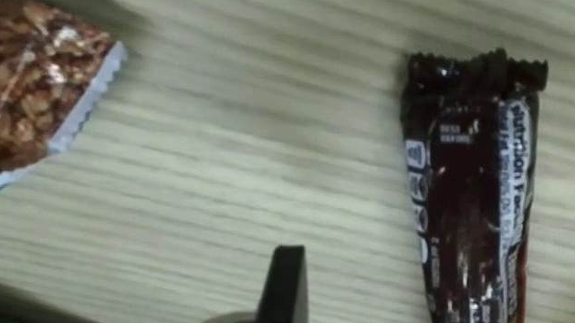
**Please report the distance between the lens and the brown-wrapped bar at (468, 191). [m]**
0.160

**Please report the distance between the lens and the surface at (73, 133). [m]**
0.169

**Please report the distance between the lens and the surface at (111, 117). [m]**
0.188

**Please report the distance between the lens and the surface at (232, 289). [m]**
0.206

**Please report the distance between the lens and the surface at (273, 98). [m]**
0.182

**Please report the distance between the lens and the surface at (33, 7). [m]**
0.164

